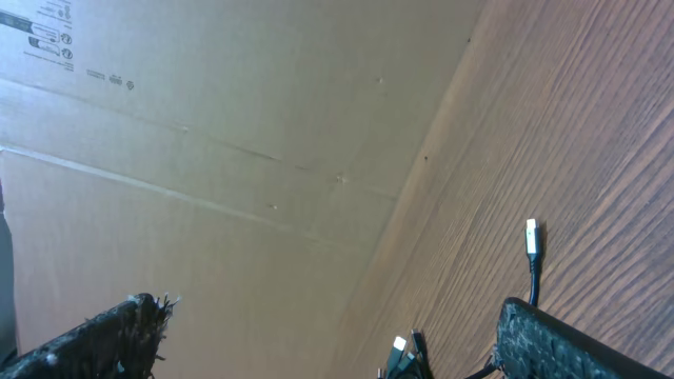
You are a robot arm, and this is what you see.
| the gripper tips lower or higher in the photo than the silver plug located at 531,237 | lower |
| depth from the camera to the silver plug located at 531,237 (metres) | 0.28 |
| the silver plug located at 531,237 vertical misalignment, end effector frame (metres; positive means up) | -0.08 |
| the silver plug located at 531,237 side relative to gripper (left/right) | right |
